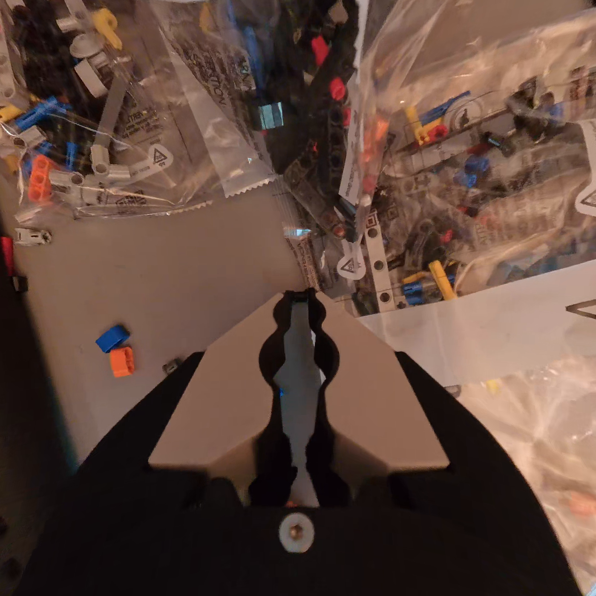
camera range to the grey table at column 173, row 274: 16.7 centimetres
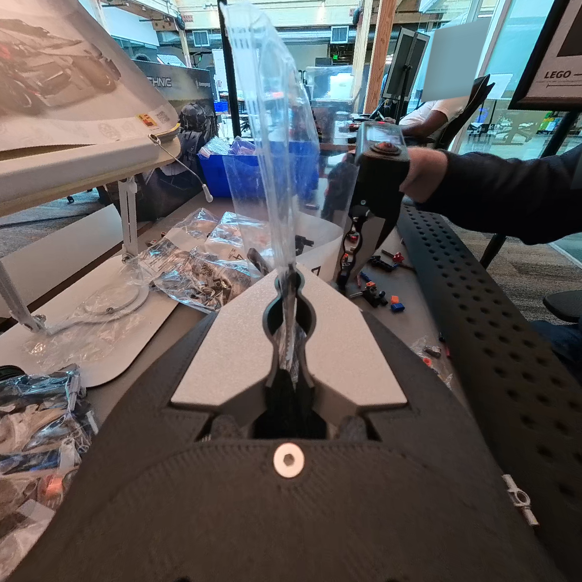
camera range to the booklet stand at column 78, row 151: 20.5 centimetres
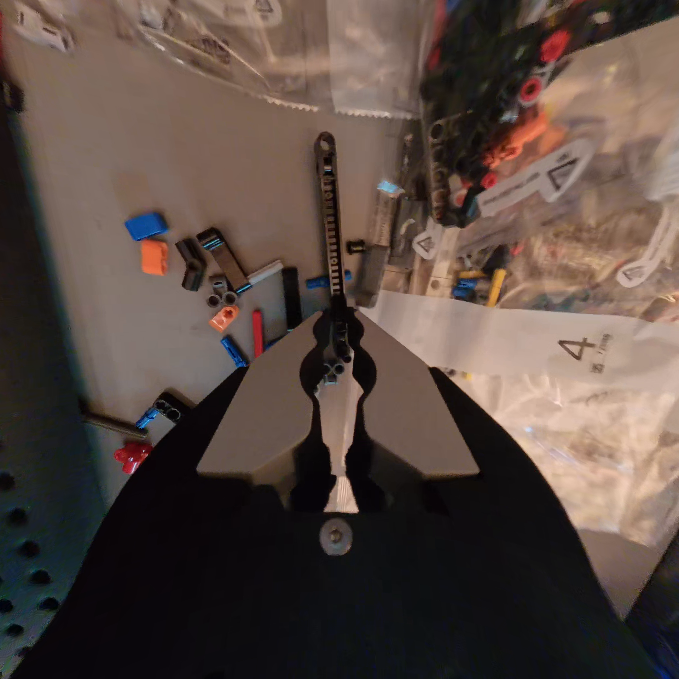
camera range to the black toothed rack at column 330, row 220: 13.8 centimetres
